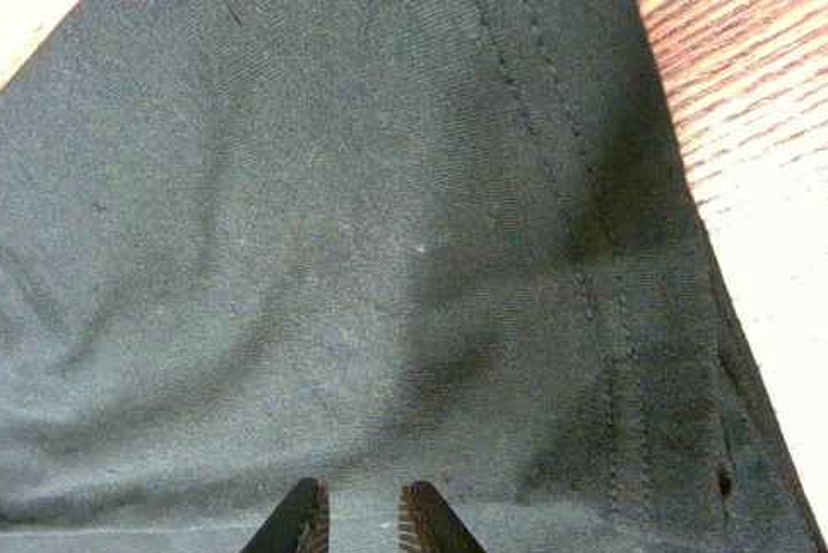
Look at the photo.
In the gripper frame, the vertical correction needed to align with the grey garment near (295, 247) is 2.8 centimetres up.
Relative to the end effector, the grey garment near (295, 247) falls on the left.
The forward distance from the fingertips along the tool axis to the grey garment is 5.6 centimetres.
